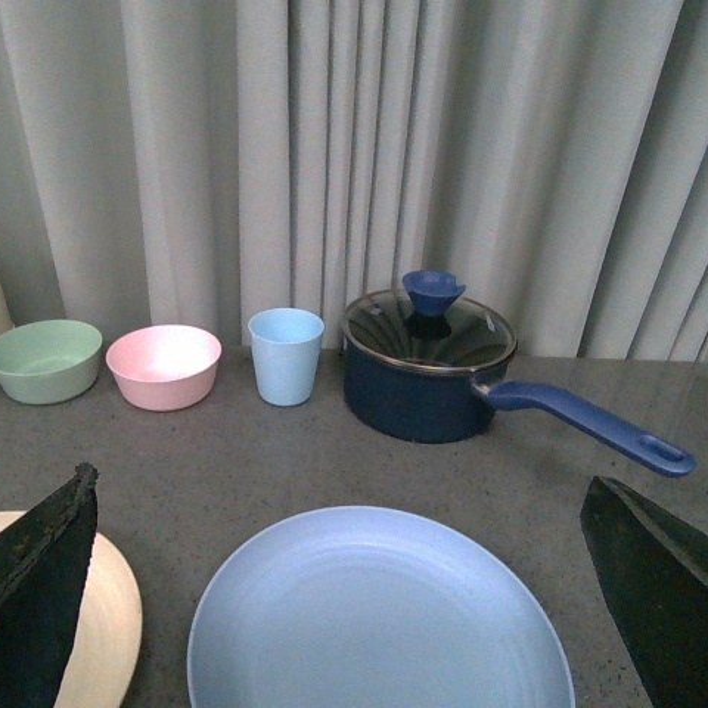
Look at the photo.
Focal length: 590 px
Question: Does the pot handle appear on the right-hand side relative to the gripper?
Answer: Yes

